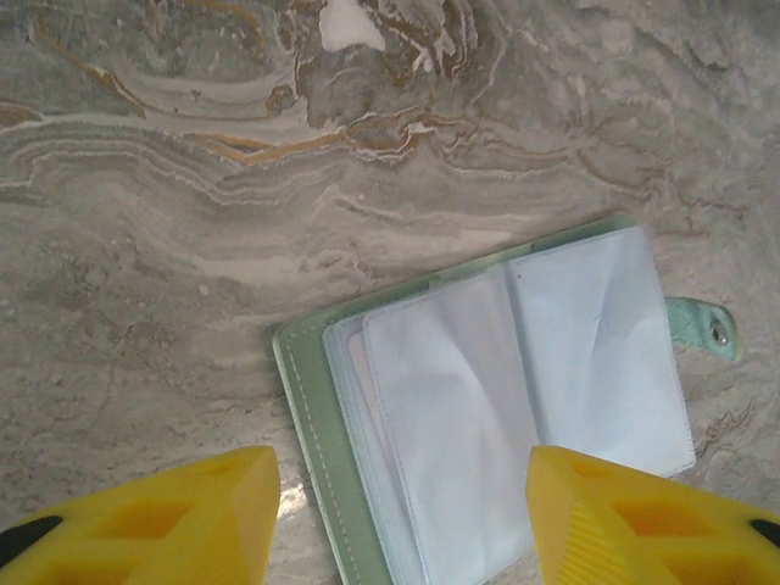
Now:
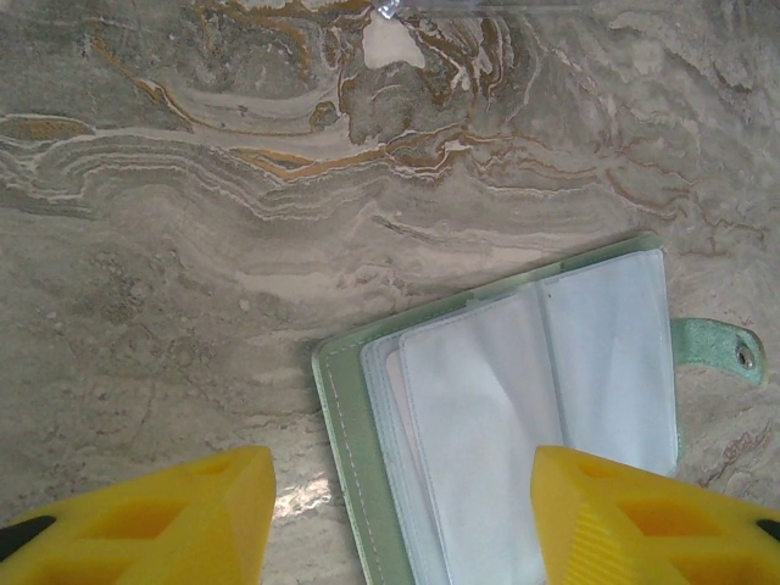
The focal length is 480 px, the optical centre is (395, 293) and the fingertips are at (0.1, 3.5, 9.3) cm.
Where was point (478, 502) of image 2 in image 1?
[448, 482]
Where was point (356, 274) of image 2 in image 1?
[319, 258]
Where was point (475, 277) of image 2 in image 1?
[443, 259]
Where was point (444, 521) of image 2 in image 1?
[414, 499]
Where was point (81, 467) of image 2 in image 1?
[39, 453]
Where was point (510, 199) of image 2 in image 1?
[477, 180]
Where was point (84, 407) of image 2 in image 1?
[40, 394]
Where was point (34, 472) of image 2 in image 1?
out of view
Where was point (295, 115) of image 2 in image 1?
[251, 99]
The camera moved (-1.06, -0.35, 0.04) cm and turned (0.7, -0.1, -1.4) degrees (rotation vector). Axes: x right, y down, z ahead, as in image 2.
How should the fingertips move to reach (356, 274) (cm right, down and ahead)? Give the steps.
In image 1: (319, 258)
Lens distortion: small
With the camera's turn undone = (319, 258) rotated by (-0.7, 0.1, 1.4) degrees = (321, 262)
Disparity in x = 321 - 356 = -35 px
Pixels from centre = 321 - 395 = -74 px
Depth = (focal length * move right - pixels from centre * move ahead) / disparity = (480 * (-1.06) - (-74) * 0.04) / (-35) = (-508.8 - (-2.96)) / (-35) = -505.84 / (-35) = 14.5 cm
Right of the camera = (x - centre x) * depth / focal length = (356 - 395) * 14.5 / 480 = -1.2 cm
Down from the camera = (y - centre y) * depth / focal length = (274 - 293) * 14.5 / 480 = -0.6 cm
From the fingertips = (right, down, depth) - fingertips = (-1.2, -0.6, 14.5) - (0.1, 3.5, 9.3) = (-1.3, -4.1, 5.2) cm
If I closed now, would that point be between the fingertips? no
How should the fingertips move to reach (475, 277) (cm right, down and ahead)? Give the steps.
In image 1: (443, 259)
Lens distortion: small
With the camera's turn undone = (443, 259) rotated by (-0.7, 0.1, 1.4) degrees = (445, 266)
Disparity in x = 445 - 475 = -30 px
Pixels from centre = 445 - 395 = 50 px
Depth = (focal length * move right - pixels from centre * move ahead) / disparity = (480 * (-1.06) - 50 * 0.04) / (-30) = (-508.8 - 2) / (-30) = -510.8 / (-30) = 17.0 cm
Right of the camera = (x - centre x) * depth / focal length = (475 - 395) * 17.0 / 480 = 2.8 cm
Down from the camera = (y - centre y) * depth / focal length = (277 - 293) * 17.0 / 480 = -0.6 cm
From the fingertips = (right, down, depth) - fingertips = (2.8, -0.6, 17.0) - (0.1, 3.5, 9.3) = (2.7, -4.1, 7.7) cm
If I closed now, would that point be between the fingertips? no
